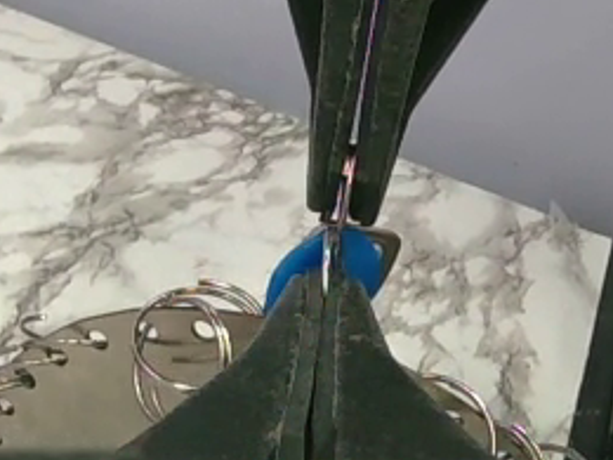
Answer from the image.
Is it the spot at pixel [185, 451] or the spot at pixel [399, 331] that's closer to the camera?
The spot at pixel [185, 451]

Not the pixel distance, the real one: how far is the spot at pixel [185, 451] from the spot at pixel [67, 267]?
521 mm

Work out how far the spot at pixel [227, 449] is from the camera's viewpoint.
83 mm

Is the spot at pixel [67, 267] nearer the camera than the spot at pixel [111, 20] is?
Yes

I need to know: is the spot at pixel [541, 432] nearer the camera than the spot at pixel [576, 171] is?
Yes

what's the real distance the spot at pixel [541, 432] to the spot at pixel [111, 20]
592 mm

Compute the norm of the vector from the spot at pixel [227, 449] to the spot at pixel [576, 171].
767 mm

